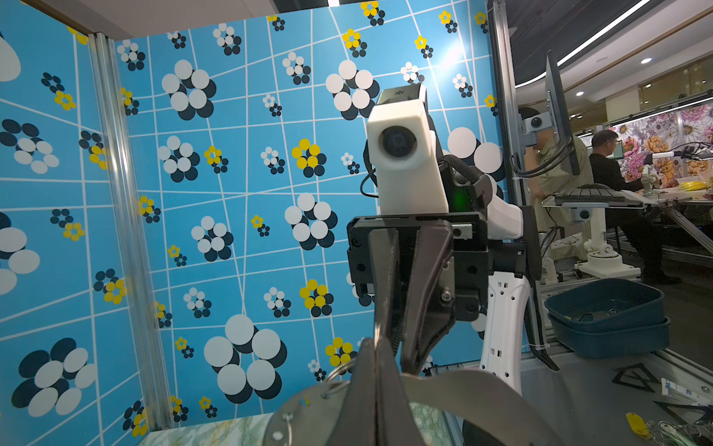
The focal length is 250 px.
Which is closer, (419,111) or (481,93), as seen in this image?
(419,111)

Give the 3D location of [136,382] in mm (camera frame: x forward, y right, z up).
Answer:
(694, -540, -365)

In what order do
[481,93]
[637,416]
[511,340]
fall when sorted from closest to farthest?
[511,340], [637,416], [481,93]

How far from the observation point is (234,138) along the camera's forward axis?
2.199 ft

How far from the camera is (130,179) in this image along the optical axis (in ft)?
2.220

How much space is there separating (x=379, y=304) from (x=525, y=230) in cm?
42.2

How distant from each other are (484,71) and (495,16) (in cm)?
12.4

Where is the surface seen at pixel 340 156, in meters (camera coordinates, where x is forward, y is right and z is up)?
(0.662, -0.038, 0.166)

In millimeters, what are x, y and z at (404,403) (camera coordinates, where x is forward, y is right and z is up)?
(66, 13, -42)

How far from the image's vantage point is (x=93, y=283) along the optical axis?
0.616 meters

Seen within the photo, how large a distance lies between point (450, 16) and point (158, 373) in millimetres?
1156

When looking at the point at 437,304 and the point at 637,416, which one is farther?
the point at 637,416

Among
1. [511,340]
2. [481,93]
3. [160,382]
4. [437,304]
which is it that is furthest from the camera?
[160,382]

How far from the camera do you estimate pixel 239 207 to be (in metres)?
0.688

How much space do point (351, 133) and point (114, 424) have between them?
2.726 ft

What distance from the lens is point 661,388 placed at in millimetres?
497

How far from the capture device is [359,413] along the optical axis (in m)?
0.063

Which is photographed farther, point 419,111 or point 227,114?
point 227,114

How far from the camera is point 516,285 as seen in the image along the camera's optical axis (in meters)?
0.421

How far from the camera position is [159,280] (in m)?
0.716

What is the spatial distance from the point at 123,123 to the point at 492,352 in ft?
3.146

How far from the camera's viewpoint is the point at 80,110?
60.6 cm

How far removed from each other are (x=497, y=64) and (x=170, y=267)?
0.991m
